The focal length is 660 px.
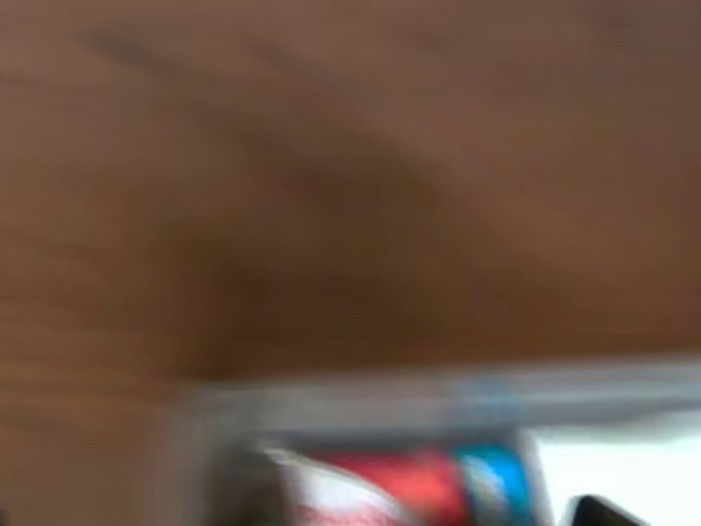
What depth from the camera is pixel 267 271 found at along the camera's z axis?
364mm

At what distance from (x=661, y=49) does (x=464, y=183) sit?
18.5cm

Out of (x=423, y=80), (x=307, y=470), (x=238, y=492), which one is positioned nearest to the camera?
(x=307, y=470)

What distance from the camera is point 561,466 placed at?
28.5cm

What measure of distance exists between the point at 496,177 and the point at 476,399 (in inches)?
6.99

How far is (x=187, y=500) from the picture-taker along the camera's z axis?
0.304m

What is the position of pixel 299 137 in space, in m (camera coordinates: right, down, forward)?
(-0.032, -0.076, 0.406)

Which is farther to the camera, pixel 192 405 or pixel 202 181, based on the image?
pixel 202 181

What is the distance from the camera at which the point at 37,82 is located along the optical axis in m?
0.393

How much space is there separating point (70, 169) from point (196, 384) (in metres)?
0.150

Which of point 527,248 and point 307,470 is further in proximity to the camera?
point 527,248

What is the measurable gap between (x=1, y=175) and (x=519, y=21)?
0.351 meters

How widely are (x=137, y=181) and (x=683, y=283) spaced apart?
1.051 feet

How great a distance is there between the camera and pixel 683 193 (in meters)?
0.430

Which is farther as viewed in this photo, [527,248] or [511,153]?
[511,153]

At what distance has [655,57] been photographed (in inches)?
18.75

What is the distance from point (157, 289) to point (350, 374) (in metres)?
0.113

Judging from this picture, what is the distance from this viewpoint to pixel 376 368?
35.0 cm

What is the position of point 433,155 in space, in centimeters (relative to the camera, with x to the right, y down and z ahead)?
(4.9, -6.5, 41.5)

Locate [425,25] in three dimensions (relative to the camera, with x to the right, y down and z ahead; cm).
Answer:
(4.8, -15.8, 45.9)

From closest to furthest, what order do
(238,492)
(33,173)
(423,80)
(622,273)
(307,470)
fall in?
(307,470) < (238,492) < (33,173) < (622,273) < (423,80)

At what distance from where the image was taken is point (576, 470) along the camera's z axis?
0.934 ft

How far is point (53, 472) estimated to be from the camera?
0.299 metres
